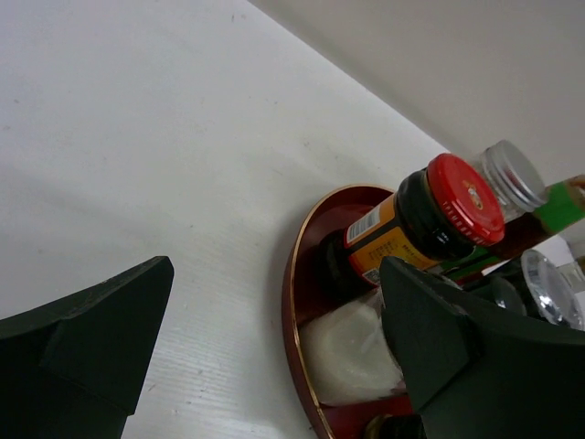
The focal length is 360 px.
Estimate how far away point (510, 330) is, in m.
0.068
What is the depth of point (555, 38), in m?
0.487
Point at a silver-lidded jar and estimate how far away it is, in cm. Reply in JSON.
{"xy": [512, 174], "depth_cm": 25.2}
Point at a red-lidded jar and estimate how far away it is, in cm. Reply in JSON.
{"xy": [462, 197], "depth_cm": 21.3}
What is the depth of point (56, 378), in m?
0.078
